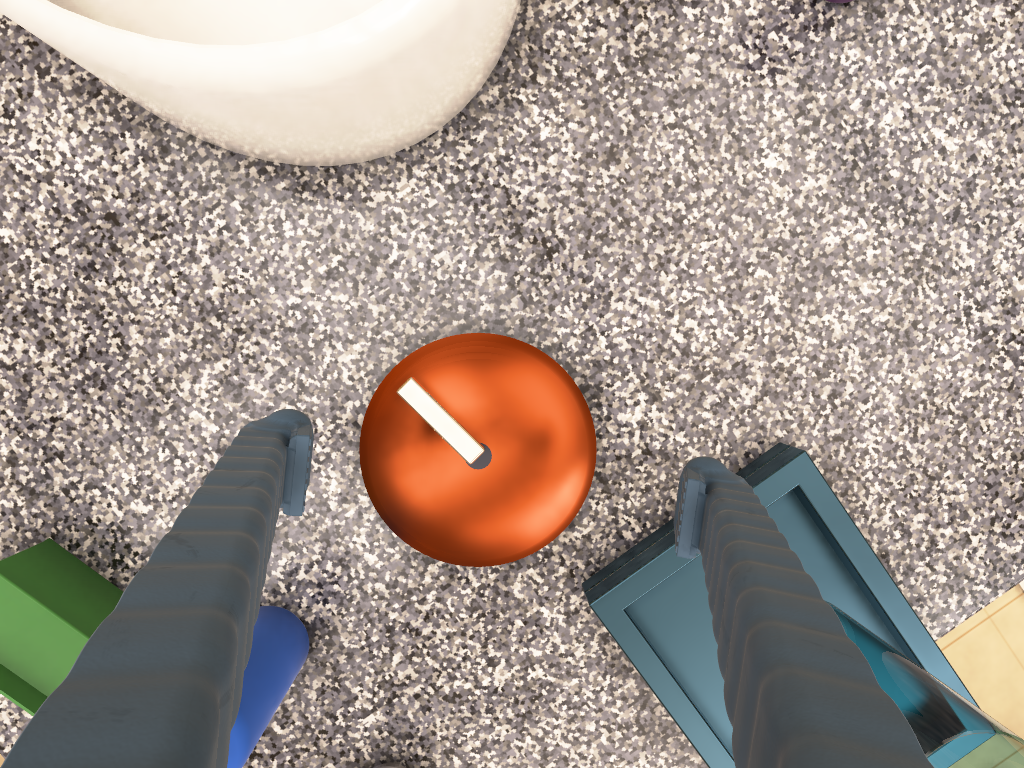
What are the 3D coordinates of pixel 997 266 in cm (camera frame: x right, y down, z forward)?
(39.0, -9.4, 44.9)

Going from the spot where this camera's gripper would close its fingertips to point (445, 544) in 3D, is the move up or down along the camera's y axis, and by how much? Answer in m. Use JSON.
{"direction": "down", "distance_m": 0.072}

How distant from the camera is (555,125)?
1.408ft

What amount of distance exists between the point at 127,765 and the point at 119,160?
0.484m

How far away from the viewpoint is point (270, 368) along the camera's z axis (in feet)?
1.430

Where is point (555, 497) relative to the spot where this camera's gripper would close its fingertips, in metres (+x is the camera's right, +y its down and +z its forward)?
(0.041, 0.036, 0.121)

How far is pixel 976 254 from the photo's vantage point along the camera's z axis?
448 mm

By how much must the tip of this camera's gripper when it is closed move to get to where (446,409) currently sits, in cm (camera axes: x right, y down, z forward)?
(-3.9, -3.1, 10.8)

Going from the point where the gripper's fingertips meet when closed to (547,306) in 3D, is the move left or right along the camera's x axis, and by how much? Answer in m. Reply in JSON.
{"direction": "right", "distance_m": 0.036}

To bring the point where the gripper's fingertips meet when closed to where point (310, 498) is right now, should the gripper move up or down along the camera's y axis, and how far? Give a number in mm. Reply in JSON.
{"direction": "down", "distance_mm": 42}

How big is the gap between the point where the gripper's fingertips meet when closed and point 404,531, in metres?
0.155

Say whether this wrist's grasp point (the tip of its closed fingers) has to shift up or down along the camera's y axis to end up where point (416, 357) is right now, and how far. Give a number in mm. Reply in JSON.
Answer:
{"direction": "up", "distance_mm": 69}

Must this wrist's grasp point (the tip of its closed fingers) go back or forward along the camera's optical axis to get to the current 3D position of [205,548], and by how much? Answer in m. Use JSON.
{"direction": "back", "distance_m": 0.173}

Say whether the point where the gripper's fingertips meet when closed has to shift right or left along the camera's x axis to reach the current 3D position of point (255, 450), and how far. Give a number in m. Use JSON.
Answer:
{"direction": "left", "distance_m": 0.094}

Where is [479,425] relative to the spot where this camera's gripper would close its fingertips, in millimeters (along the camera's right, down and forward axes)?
(-15, -19, 108)

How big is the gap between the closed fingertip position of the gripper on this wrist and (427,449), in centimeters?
12.2

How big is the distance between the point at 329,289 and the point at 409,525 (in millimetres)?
191

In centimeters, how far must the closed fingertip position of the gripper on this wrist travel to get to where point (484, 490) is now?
11.6

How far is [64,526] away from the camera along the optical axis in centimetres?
44.0

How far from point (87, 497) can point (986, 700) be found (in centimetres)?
197.1
